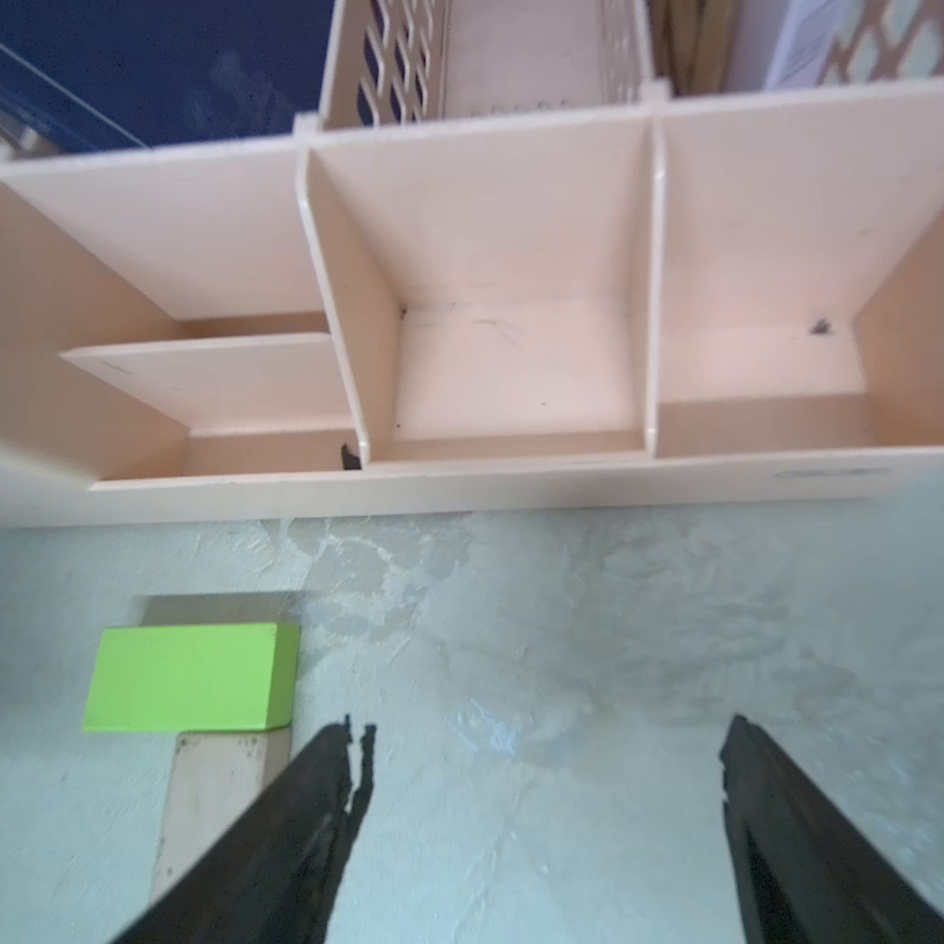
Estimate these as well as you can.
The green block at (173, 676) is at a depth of 16.9 centimeters.
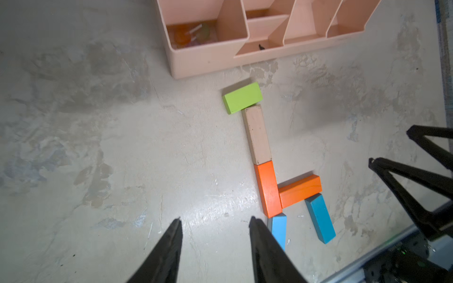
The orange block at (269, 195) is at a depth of 27.1 centimeters.
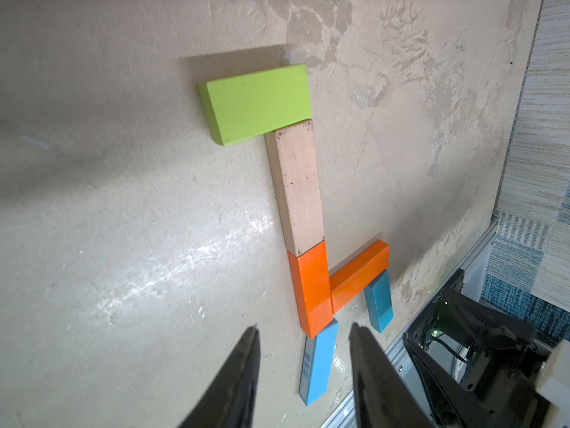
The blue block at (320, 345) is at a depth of 23.6 centimeters.
